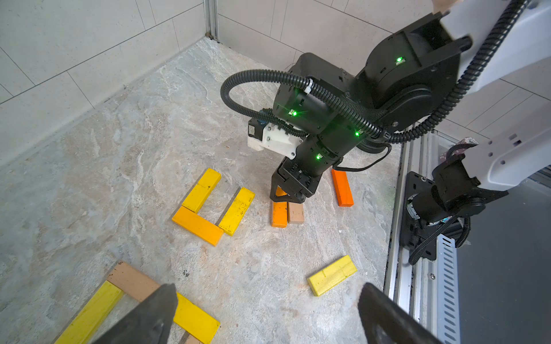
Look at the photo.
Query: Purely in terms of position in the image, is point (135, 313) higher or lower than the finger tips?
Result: Point (135, 313) is lower in the image.
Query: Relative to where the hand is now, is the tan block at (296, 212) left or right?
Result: The tan block at (296, 212)? right.
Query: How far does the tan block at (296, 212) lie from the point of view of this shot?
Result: Roughly 38.3 centimetres.
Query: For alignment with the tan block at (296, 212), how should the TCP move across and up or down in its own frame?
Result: Go 5.7 centimetres right and 14.0 centimetres down.
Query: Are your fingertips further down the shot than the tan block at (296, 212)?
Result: Yes.
